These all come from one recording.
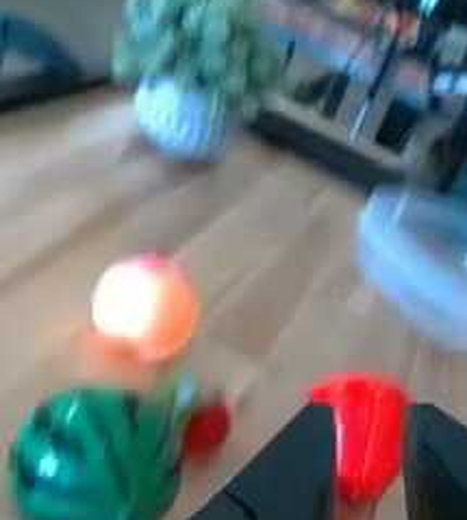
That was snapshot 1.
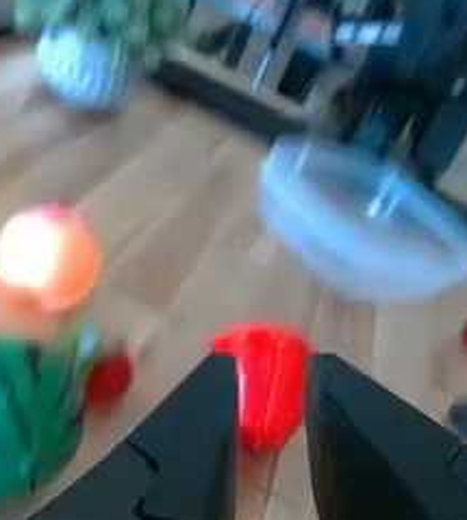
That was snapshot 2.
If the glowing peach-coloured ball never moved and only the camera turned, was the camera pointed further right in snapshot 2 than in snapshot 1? yes
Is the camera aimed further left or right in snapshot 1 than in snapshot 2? left
